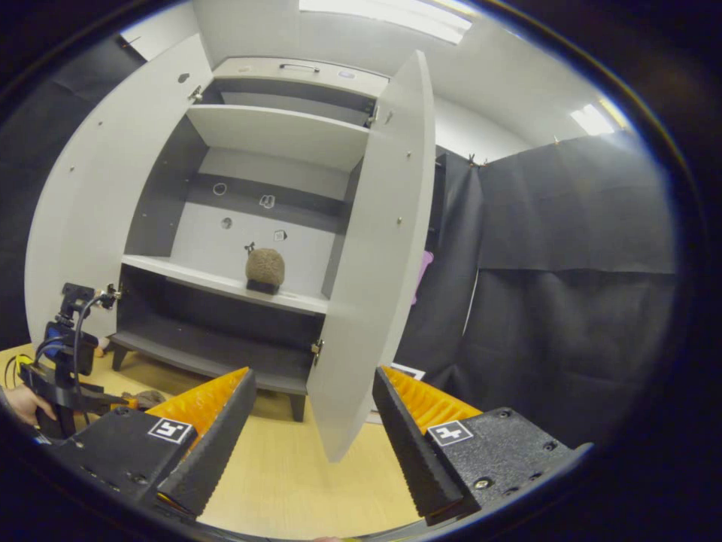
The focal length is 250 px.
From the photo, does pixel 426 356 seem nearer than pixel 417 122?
No

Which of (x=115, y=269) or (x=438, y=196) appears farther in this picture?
(x=438, y=196)

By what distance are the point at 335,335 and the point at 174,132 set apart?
24.93 inches

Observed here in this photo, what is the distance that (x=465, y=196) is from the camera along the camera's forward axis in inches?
44.26

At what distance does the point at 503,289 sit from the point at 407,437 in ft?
3.488

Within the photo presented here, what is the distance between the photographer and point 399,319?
0.213m

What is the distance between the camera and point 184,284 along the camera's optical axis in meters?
0.558

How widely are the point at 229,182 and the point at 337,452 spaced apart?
0.791 metres

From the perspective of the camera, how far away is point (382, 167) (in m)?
0.347

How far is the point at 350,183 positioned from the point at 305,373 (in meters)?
0.592

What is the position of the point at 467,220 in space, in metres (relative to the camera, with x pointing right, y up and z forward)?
(0.545, 0.281, 1.106)

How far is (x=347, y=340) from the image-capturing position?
0.991 ft

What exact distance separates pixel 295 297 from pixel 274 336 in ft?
0.878

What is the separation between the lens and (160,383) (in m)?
0.340

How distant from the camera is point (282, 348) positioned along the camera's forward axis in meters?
0.577

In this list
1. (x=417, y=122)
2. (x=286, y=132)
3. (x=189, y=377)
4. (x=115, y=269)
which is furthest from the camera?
(x=286, y=132)

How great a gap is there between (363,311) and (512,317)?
35.13 inches

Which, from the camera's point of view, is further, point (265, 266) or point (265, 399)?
point (265, 399)

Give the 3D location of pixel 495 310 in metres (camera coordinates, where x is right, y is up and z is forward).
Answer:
(0.617, -0.191, 0.953)

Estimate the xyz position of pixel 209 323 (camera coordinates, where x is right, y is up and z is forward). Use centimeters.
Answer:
(-43.1, -17.3, 57.7)

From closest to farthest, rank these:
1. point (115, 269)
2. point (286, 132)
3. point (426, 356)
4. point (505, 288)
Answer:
point (115, 269), point (286, 132), point (505, 288), point (426, 356)

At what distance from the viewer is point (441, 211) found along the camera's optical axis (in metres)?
1.081

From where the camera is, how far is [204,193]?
1.940ft
